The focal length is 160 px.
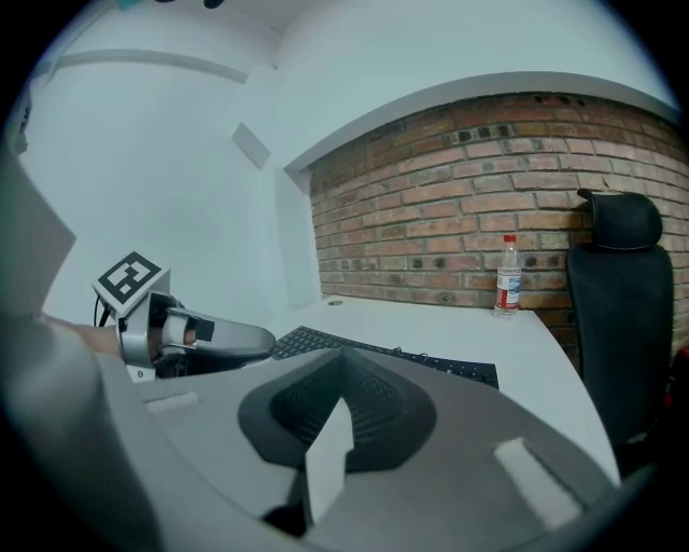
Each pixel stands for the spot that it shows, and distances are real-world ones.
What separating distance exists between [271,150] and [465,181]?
2.773ft

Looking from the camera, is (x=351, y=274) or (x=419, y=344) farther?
(x=351, y=274)

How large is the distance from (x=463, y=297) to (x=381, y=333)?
1.005 ft

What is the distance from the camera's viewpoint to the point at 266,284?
2.600ft

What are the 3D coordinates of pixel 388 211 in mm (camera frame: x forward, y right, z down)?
(580, 160, -231)

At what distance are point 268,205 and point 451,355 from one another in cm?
88.8

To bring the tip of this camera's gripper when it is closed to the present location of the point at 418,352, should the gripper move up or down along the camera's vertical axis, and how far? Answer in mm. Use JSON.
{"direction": "down", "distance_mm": 116}

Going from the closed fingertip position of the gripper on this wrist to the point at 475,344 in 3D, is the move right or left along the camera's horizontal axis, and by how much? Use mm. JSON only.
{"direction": "right", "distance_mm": 297}

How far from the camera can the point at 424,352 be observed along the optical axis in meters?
0.310

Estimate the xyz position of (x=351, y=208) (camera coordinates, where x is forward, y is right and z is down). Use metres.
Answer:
(0.675, 0.026, -0.279)

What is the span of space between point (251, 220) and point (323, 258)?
414mm

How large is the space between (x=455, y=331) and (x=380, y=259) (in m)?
0.372

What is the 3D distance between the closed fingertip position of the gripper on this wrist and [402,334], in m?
0.342

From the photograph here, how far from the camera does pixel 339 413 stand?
197mm

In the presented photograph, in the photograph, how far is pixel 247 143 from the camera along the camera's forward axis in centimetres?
61.8

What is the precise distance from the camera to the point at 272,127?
632 millimetres

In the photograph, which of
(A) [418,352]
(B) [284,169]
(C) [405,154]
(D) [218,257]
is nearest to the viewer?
(A) [418,352]

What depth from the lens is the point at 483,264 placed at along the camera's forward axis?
16.25 inches

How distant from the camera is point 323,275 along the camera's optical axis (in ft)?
2.764

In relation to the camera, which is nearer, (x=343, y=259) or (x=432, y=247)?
(x=432, y=247)

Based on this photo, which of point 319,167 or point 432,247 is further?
point 319,167

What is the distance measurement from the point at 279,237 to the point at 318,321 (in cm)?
42.9

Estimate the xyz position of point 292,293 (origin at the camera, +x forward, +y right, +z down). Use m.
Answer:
(0.760, -0.256, 0.099)

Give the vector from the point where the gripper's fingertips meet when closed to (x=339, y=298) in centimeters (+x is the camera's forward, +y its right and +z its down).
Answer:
(64.5, -2.0, 6.3)

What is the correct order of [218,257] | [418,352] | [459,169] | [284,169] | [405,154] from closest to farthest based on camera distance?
1. [418,352]
2. [459,169]
3. [405,154]
4. [218,257]
5. [284,169]

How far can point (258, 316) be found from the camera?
2.485 feet

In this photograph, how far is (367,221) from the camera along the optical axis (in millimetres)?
639
